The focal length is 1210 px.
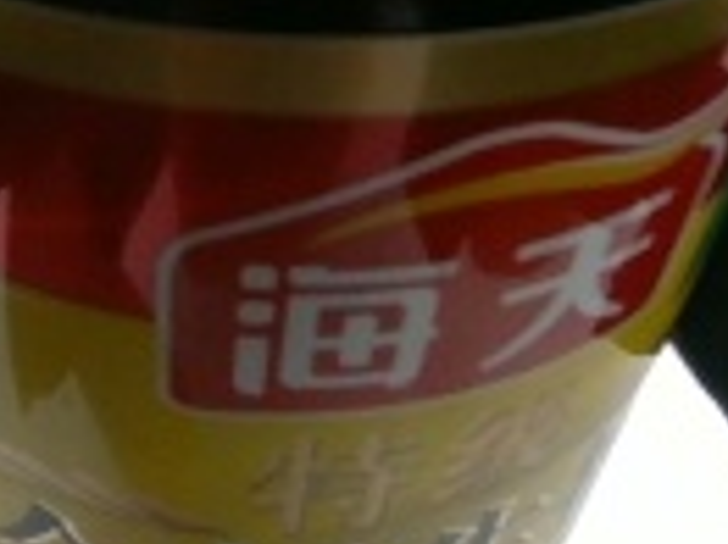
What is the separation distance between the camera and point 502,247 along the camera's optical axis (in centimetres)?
6.7

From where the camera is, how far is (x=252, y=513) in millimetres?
80

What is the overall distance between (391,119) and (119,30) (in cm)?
1.4

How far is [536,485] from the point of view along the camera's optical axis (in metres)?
0.090

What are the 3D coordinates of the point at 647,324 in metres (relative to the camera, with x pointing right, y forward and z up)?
(0.018, 0.085, -0.003)

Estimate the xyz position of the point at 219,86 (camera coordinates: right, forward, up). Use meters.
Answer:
(-0.007, 0.056, 0.009)

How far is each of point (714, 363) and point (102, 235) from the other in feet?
0.182

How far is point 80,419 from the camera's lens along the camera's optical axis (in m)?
0.074

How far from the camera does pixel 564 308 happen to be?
0.074m

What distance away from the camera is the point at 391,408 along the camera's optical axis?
74mm

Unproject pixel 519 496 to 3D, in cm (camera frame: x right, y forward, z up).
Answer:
(1.0, 8.9, -1.5)

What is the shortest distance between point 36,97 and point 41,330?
1.7 cm

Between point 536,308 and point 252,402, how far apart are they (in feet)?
0.057

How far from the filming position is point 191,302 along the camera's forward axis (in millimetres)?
66

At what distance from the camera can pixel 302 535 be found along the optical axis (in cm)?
8.3

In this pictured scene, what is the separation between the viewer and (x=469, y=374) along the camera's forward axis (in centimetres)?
7.4
